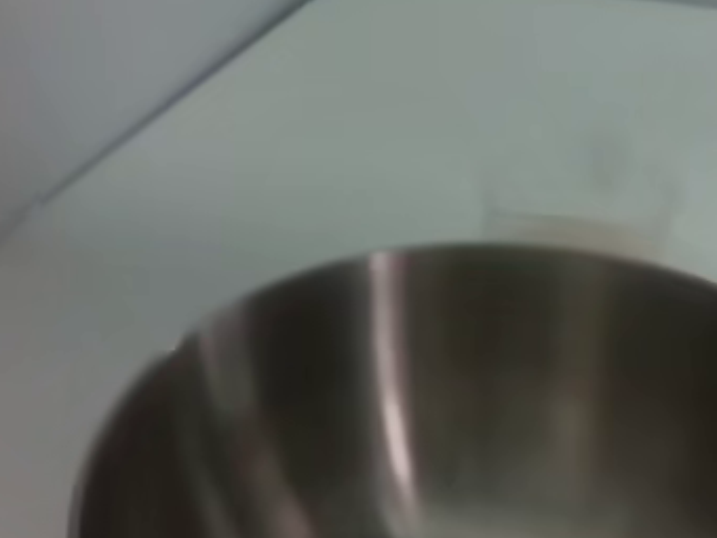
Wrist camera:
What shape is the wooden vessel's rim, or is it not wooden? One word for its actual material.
Metal
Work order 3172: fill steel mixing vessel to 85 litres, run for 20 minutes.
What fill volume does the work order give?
85 litres
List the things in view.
Shiny metal bowl or pot, pale surface, faint blurry clear container
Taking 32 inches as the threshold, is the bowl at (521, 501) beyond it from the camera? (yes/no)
No.
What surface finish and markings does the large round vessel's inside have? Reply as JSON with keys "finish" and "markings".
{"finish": "shiny metallic", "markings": "light vertical streaks of reflection"}
